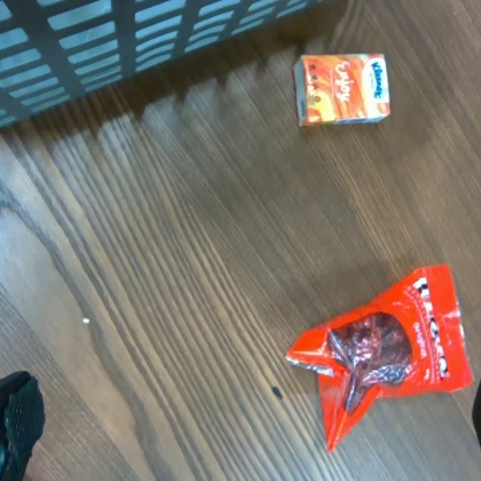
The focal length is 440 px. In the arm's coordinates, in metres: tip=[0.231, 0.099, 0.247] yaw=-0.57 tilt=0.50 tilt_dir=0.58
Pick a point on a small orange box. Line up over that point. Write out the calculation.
Small orange box: at (342, 80)
Where the gripper would land: (185, 282)
Offset right in the picture: about 0.120 m
Offset up in the picture: about 0.163 m
Picture right, in the arm's axes = (cos(yaw), sin(yaw)) = (cos(-0.57), sin(-0.57)) = (0.842, -0.540)
Picture up, in the arm's axes = (-sin(yaw), cos(yaw)) = (0.540, 0.842)
Move = offset right * picture right + offset up * picture up = 0.120 * (0.842, -0.540) + 0.163 * (0.540, 0.842) = (0.189, 0.072) m
New position = tip + move = (0.231, 0.099) + (0.189, 0.072) = (0.420, 0.171) m
Distance to move = sqrt(0.189^2 + 0.072^2) = 0.202 m
Lined up already (within 0.02 m)? 0.202 >= 0.02, so no
